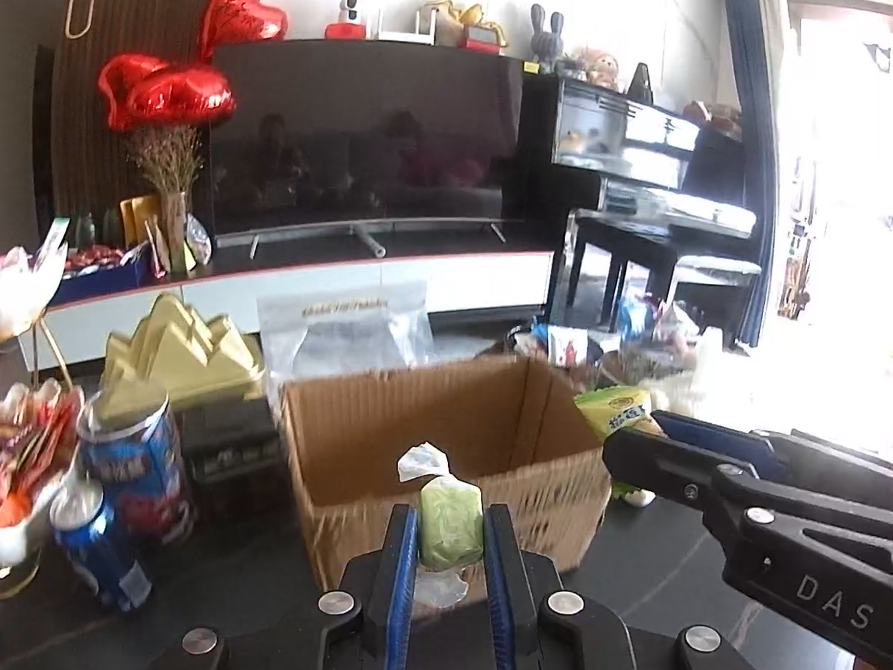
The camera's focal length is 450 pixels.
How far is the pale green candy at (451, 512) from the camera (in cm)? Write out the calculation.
Physical span ≈ 2.7 cm
Opposite edges: (451, 475), (451, 568)
Apparent span = 568 - 475 = 93 px
Depth = focal length * physical span / apparent span = 450 * 2.7 / 93 = 13.1 cm
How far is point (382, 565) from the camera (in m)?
0.09
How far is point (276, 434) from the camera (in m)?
0.42
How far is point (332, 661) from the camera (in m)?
0.07
